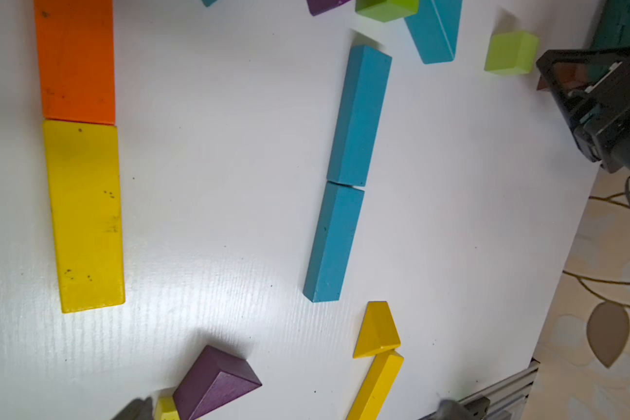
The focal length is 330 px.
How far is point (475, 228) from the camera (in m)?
0.39
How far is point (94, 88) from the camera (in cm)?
15.0
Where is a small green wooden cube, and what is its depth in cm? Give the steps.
Pixel: (511, 53)
Opposite edges: (489, 48), (535, 58)
Apparent span = sqrt((535 - 489)^2 + (58 - 48)^2) = 47 px
True span ≈ 4.2 cm
Distance = focal length * true span / apparent span = 330 * 4.2 / 47 = 29.5 cm
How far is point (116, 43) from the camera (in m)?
0.16
